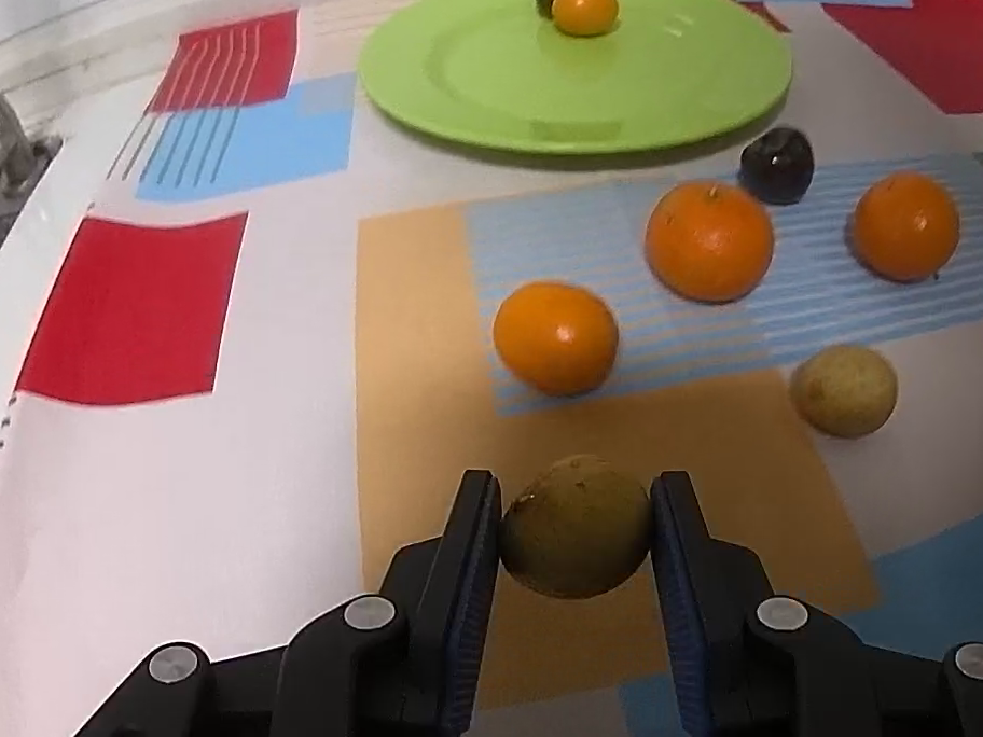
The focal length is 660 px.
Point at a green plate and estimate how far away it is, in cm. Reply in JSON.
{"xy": [471, 69], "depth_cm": 31.8}
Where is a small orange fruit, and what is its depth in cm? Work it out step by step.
Position in the image: (710, 235)
Opposite edges: (646, 232), (773, 252)
Size in pixels = √((773 - 646)² + (252 - 232)²) = 129 px
Real size ≈ 4.1 cm
Distance from the camera = focal length · real size / size in pixels = 660 · 4.1 / 129 = 21.0 cm
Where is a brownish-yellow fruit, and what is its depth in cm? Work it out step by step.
Position in the image: (579, 531)
Opposite edges: (520, 494), (636, 568)
Size in pixels = √((636 - 520)² + (568 - 494)²) = 138 px
Real size ≈ 2.4 cm
Distance from the camera = focal length · real size / size in pixels = 660 · 2.4 / 138 = 11.5 cm
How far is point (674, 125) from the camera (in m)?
0.267
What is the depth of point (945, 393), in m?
0.189
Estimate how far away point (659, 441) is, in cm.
18.0
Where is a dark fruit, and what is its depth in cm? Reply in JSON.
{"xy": [776, 166], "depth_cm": 23.7}
